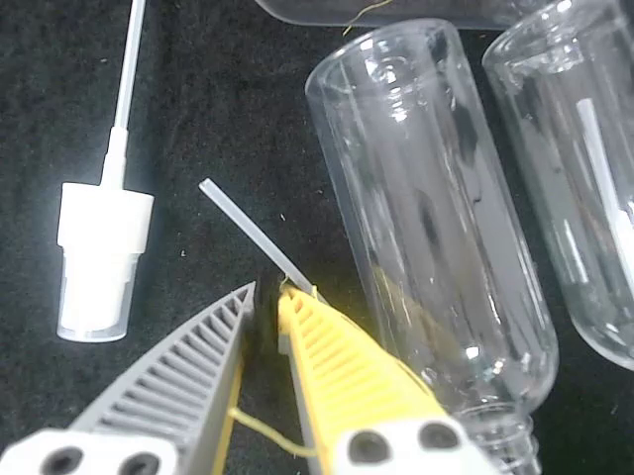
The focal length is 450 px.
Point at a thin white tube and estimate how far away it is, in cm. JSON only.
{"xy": [243, 228], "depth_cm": 14.3}
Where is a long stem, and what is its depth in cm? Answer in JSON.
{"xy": [128, 79], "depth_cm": 14.9}
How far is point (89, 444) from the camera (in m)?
0.073
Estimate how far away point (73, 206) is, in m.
0.130
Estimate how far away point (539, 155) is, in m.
0.127
